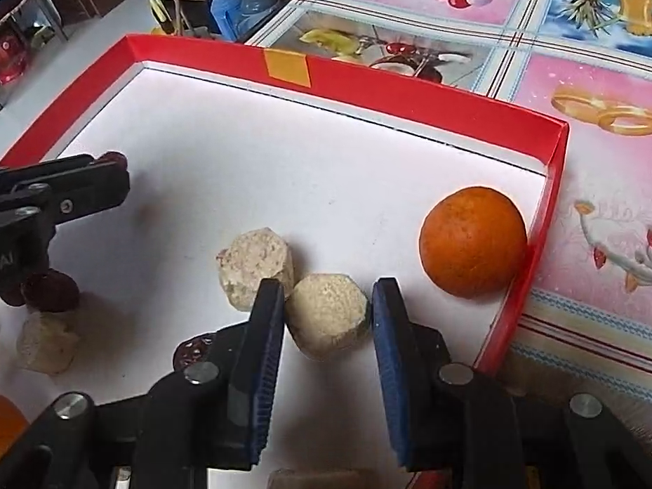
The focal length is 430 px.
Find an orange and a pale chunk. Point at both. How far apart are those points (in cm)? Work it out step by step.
Orange: pixel (472, 242), depth ≈ 11.2 cm
Pale chunk: pixel (328, 315), depth ≈ 11.7 cm
Offset in the image plane ≈ 4.4 cm
Depth offset = 11.7 - 11.2 = 0.5 cm
Total distance = √(offset in the image plane² + depth offset²) = √(4.4² + 0.5²) = 4.4 cm
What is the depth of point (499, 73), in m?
0.199
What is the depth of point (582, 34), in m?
0.202
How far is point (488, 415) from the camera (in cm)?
6.5
